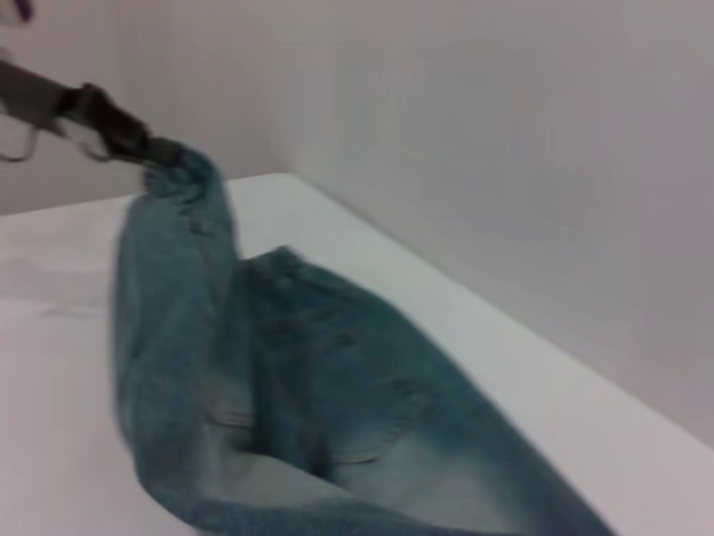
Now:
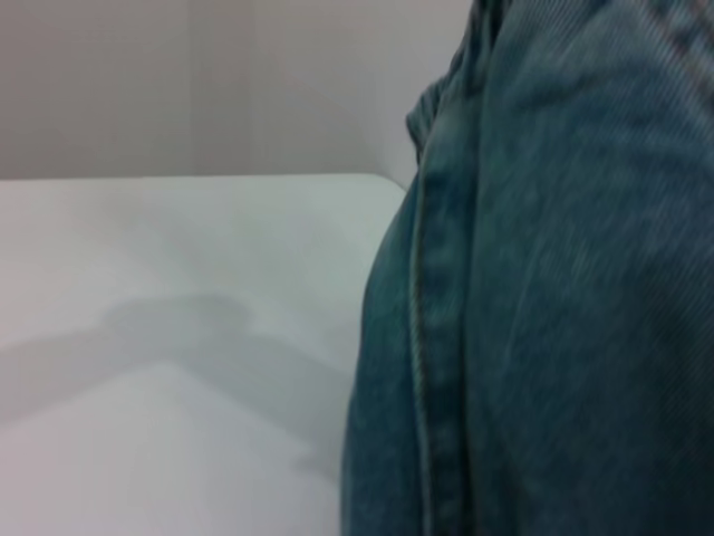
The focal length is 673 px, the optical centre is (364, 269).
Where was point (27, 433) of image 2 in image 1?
[58, 365]
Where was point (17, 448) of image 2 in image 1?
[53, 372]
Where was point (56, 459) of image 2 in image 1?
[79, 375]
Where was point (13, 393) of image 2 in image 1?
[44, 346]
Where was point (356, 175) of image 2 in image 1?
[274, 180]
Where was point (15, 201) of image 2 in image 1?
[15, 235]
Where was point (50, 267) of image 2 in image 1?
[51, 273]
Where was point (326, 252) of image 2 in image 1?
[250, 237]
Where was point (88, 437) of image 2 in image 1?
[97, 362]
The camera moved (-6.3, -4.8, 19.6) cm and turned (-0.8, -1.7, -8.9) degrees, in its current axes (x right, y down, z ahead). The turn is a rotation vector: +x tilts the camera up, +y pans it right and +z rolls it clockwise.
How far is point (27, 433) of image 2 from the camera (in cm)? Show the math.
Same point in image 1: (58, 365)
Lens distortion: small
Corrected for the turn = (58, 365) rotated by (0.8, 1.7, 8.9) degrees = (72, 308)
Parallax in y = 308 - 433 = -125 px
Pixels from centre = 308 - 269 = 39 px
Depth = (focal length · move down - pixels from centre · move ahead) / parallax = (673 · (-4.8) - 39 · 19.6) / (-125) = (-3230.4 - 764.4) / (-125) = -3994.8 / (-125) = 32.0 cm
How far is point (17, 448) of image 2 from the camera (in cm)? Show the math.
Same point in image 1: (53, 372)
Lens distortion: small
Corrected for the turn = (53, 372) rotated by (0.8, 1.7, 8.9) degrees = (66, 314)
Parallax in y = 314 - 448 = -134 px
Pixels from centre = 314 - 269 = 45 px
Depth = (focal length · move down - pixels from centre · move ahead) / parallax = (673 · (-4.8) - 45 · 19.6) / (-134) = (-3230.4 - 882) / (-134) = -4112.4 / (-134) = 30.7 cm
